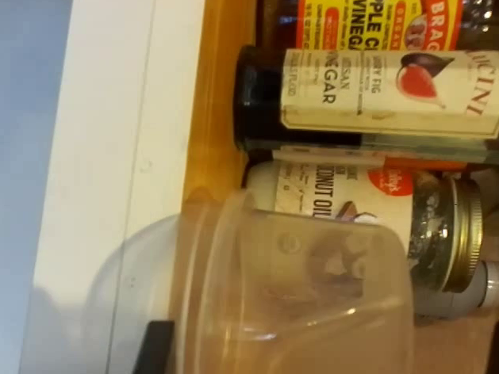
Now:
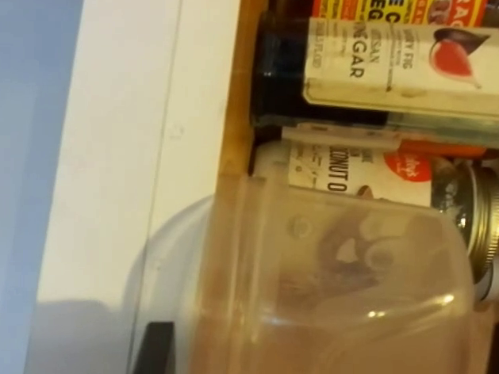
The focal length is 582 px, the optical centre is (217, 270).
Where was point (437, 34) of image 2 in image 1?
[404, 59]
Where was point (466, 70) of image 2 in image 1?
[431, 92]
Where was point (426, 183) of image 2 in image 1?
[408, 197]
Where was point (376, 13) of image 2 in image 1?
[356, 39]
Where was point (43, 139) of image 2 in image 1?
hidden
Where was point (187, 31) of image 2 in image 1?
[154, 76]
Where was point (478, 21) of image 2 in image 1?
[453, 42]
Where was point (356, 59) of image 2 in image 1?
[328, 87]
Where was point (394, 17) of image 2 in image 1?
[373, 41]
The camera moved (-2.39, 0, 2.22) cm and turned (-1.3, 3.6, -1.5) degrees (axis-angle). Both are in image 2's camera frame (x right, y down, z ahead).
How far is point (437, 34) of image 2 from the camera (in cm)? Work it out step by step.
In image 1: (404, 59)
Lens distortion: small
Without the rotation = (404, 59) rotated by (1.3, -3.6, 1.5) degrees = (371, 52)
Disparity in x = 371 − 437 = -66 px
Pixels from centre = 371 − 217 = 154 px
Depth = (focal length × move right − pixels from centre × move ahead) / disparity = (582 × (-2.39) − 154 × 2.22) / (-66) = (-1390.98 − 341.88) / (-66) = -1732.86 / (-66) = 26.3 cm
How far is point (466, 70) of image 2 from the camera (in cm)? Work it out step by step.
In image 1: (431, 92)
Lens distortion: small
Without the rotation = (431, 92) rotated by (1.3, -3.6, 1.5) degrees = (396, 87)
Disparity in x = 396 − 466 = -70 px
Pixels from centre = 396 − 217 = 179 px
Depth = (focal length × move right − pixels from centre × move ahead) / disparity = (582 × (-2.39) − 179 × 2.22) / (-70) = (-1390.98 − 397.38) / (-70) = -1788.36 / (-70) = 25.5 cm
